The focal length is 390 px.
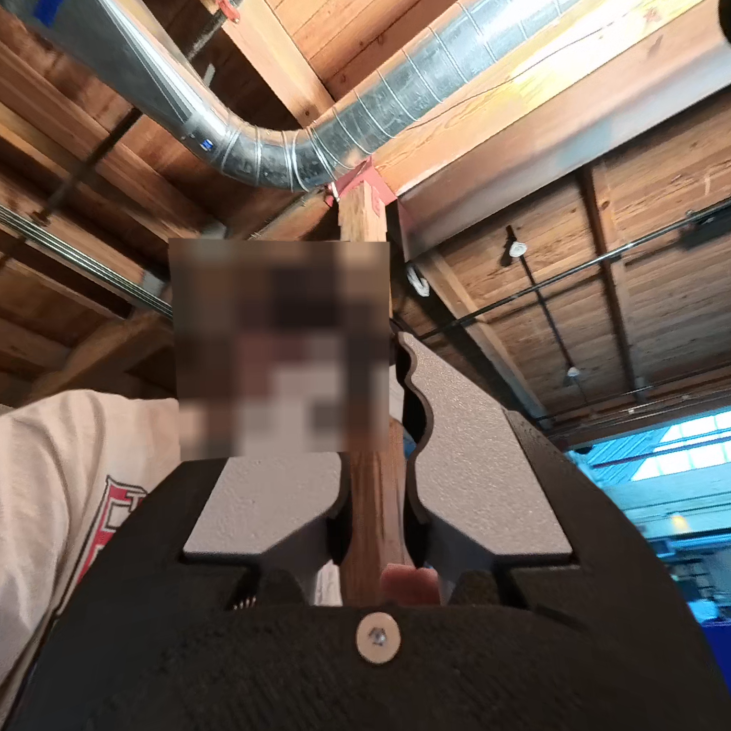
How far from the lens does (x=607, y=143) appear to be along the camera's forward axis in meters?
1.559

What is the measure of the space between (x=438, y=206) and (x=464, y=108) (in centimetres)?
44.2

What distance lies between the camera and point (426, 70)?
1.525 metres

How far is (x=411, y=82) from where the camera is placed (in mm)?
1556

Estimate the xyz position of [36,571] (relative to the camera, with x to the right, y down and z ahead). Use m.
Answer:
(-0.218, 0.137, 0.264)

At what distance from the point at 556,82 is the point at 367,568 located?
2163 millimetres

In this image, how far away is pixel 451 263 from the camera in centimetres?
335.1

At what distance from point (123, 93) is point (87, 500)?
1.871m

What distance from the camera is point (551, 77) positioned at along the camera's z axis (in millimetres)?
1732

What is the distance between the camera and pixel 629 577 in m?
0.058

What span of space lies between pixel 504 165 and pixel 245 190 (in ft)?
5.784

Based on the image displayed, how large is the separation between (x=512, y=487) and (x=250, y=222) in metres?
3.099

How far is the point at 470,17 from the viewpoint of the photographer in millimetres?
1417

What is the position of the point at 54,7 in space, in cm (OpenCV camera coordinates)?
(-104.6, -121.1, 135.8)

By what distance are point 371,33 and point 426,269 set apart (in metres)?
1.464

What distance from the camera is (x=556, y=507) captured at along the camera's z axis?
69mm

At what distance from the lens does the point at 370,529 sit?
43.41 inches

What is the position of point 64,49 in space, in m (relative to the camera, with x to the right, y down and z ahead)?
(-1.082, -1.147, 1.452)
